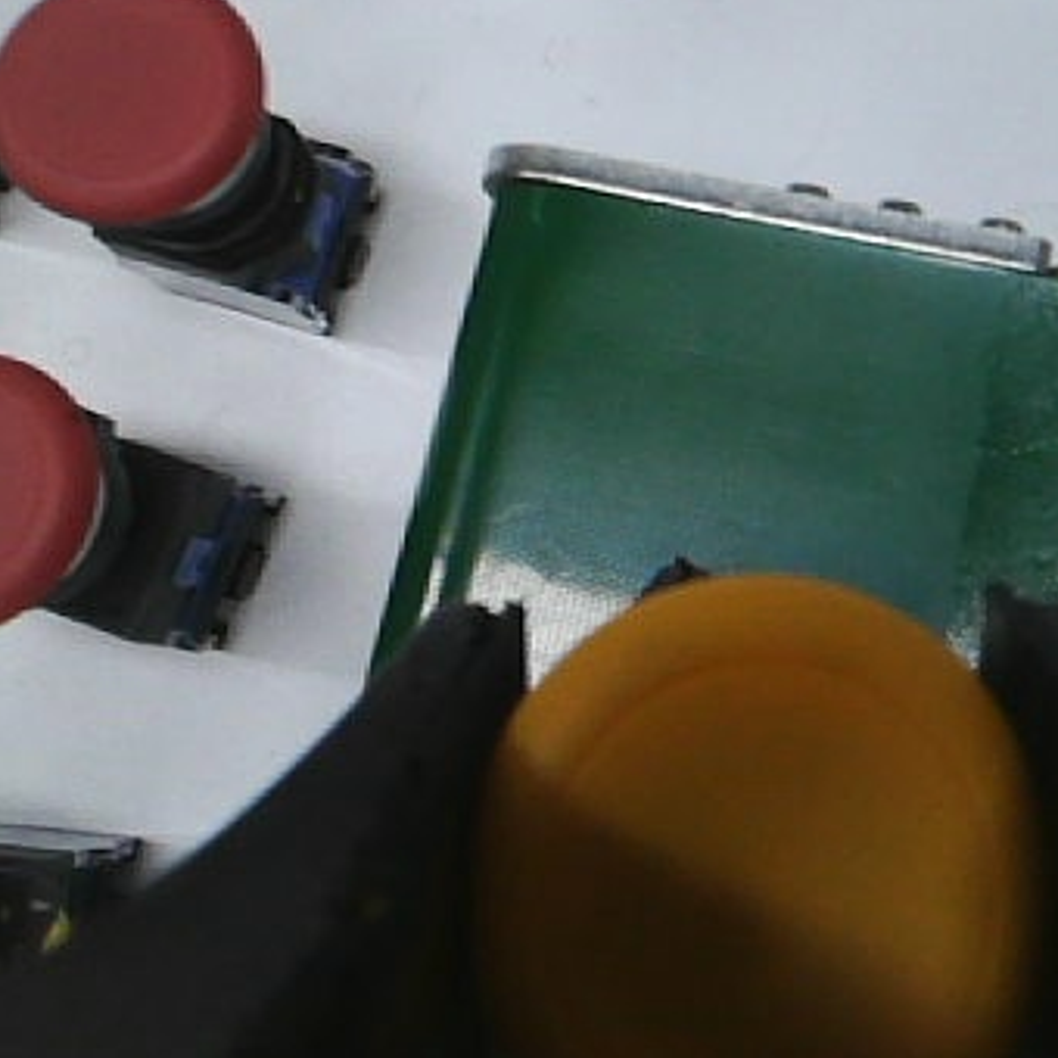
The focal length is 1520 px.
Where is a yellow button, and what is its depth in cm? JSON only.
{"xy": [754, 916], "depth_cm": 9.8}
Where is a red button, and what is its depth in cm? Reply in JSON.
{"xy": [126, 101], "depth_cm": 21.1}
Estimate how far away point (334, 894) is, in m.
0.08
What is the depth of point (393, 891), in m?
0.09
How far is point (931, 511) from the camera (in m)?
0.20
